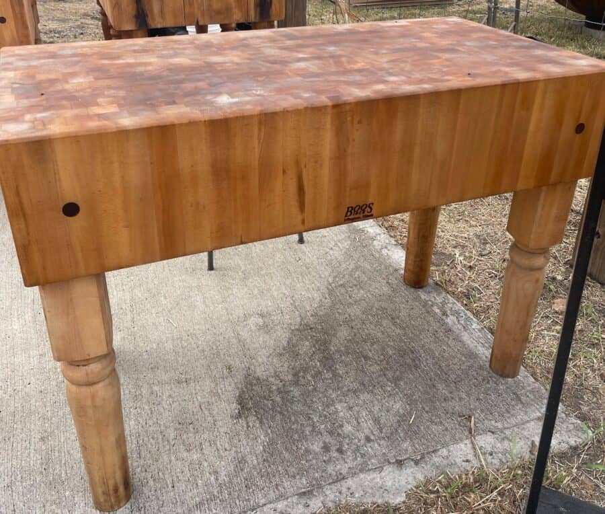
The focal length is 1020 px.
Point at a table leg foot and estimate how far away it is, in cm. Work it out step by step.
Location: (527, 269)
Opposite edges: (500, 375), (548, 186)
Apparent size = √((548 - 500)² + (375 - 186)²) = 195 px
Real size ≈ 54.0 cm
Depth = focal length · real size / apparent size = 1020 · 54.0 / 195 = 282.5 cm
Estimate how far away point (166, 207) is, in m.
2.252
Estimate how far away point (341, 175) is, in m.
2.380
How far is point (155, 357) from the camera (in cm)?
310.8
